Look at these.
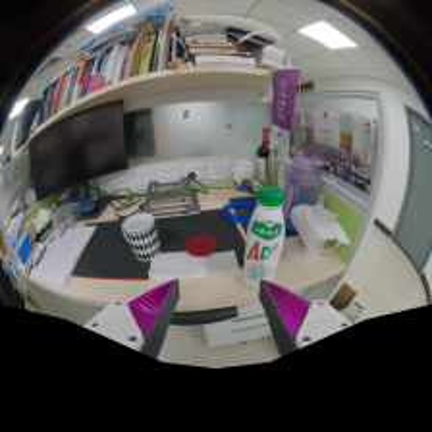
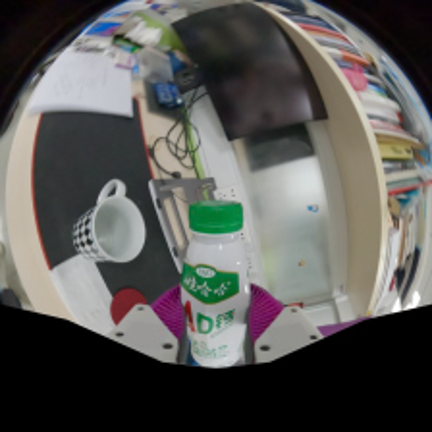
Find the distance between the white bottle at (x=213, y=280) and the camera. The camera is separated from the white bottle at (x=213, y=280) by 9.4 centimeters.
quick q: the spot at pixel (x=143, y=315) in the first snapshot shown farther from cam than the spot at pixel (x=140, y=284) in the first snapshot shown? Nope.
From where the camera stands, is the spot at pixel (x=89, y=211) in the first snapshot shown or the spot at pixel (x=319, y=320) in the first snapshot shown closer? Comparing how far the spot at pixel (x=89, y=211) in the first snapshot shown and the spot at pixel (x=319, y=320) in the first snapshot shown are from the camera, the nearer is the spot at pixel (x=319, y=320) in the first snapshot shown.
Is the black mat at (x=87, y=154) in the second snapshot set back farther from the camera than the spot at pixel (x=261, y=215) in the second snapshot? Nope.
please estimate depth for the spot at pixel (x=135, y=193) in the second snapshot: The spot at pixel (x=135, y=193) in the second snapshot appears at a camera distance of 44.5 centimeters.
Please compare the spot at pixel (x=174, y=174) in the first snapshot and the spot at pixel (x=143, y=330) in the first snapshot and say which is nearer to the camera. Of the two, the spot at pixel (x=174, y=174) in the first snapshot and the spot at pixel (x=143, y=330) in the first snapshot, the one nearest the camera is the spot at pixel (x=143, y=330) in the first snapshot.
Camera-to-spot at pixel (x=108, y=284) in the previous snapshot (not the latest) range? Looking through the camera, the spot at pixel (x=108, y=284) in the previous snapshot (not the latest) is about 32.8 centimeters away.
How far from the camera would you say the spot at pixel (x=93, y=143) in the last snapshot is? In camera coordinates, the spot at pixel (x=93, y=143) in the last snapshot has a depth of 32.0 centimeters.
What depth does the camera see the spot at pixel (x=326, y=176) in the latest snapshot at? The distance between the lens and the spot at pixel (x=326, y=176) in the latest snapshot is 63.4 centimeters.
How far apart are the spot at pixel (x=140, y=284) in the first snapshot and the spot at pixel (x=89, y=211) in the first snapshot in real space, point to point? A string stretched from the spot at pixel (x=140, y=284) in the first snapshot to the spot at pixel (x=89, y=211) in the first snapshot would measure 54.8 centimeters.
